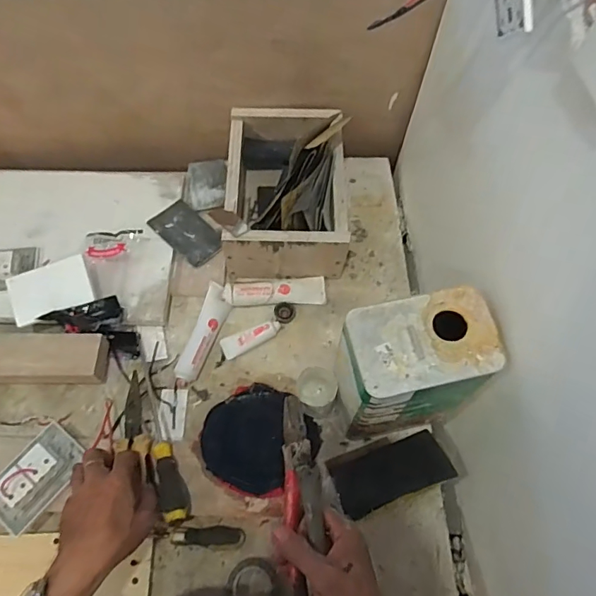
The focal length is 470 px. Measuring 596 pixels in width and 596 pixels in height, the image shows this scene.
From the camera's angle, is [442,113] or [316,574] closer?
[316,574]

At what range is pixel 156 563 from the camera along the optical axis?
618mm

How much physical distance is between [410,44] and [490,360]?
52.6cm

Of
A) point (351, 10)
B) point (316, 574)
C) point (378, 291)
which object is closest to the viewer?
point (316, 574)

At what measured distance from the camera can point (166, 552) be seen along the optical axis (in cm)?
62.2

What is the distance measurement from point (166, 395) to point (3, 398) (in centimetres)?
25.5

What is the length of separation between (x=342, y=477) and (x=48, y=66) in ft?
2.650

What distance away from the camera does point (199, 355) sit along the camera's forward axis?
72.3cm

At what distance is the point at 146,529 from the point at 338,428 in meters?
0.301

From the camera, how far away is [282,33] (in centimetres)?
71.3

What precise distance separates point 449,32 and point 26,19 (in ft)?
2.041

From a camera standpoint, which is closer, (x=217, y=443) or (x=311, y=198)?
(x=217, y=443)

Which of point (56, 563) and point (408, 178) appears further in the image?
point (408, 178)

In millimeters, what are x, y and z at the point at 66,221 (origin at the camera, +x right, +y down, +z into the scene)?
(-403, -133, 822)

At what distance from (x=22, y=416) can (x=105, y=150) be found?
1.795 ft

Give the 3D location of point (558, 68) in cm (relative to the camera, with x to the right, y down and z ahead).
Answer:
(22.8, -20.0, 41.5)

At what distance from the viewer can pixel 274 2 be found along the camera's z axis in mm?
673

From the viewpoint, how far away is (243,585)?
2.009 ft

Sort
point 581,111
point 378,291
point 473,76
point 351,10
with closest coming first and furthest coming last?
point 581,111, point 473,76, point 351,10, point 378,291

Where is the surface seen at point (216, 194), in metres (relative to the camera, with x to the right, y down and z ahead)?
(-0.149, -0.189, 0.867)

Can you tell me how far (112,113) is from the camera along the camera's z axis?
88.9cm

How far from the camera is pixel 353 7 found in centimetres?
69.3

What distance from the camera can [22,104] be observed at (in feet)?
2.806
